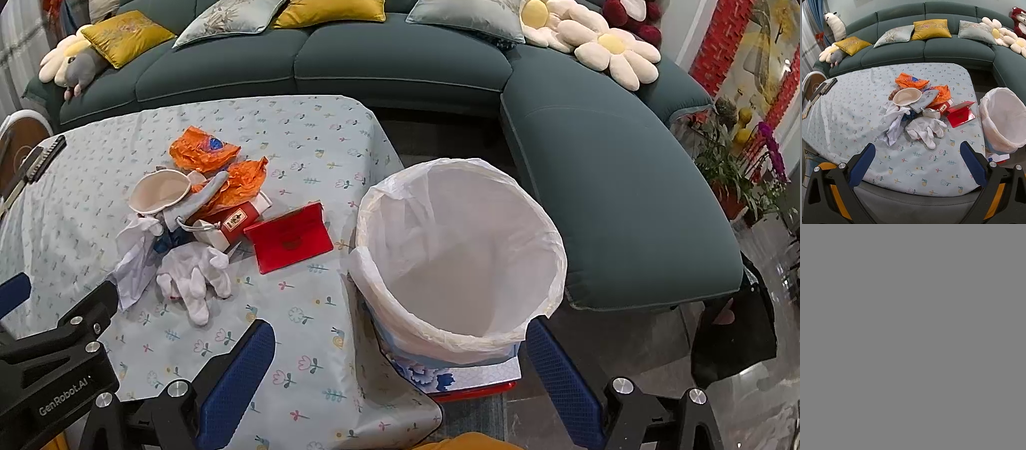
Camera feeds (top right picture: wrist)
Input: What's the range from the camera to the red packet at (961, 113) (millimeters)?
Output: 331 mm
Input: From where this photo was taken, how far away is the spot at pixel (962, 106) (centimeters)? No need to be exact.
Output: 30 cm
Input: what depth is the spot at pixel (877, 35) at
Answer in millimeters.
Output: 1218 mm
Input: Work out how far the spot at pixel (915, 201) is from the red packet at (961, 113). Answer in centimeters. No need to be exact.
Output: 30 cm
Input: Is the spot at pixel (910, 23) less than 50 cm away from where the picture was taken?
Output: no
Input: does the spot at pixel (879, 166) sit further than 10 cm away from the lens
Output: yes
